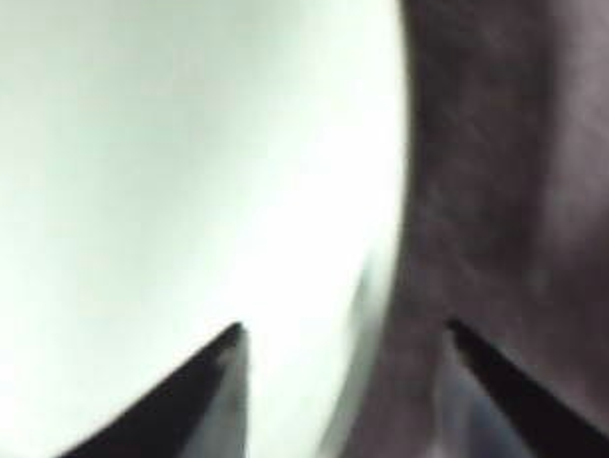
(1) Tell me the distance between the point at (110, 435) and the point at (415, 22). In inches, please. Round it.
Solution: roughly 3 in
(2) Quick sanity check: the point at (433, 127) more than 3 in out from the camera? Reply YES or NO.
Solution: YES
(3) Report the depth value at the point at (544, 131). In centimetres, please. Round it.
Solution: roughly 14 cm
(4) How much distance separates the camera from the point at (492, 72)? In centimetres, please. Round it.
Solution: roughly 14 cm
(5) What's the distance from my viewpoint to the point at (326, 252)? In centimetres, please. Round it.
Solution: roughly 16 cm
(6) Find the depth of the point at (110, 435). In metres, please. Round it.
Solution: roughly 0.10 m
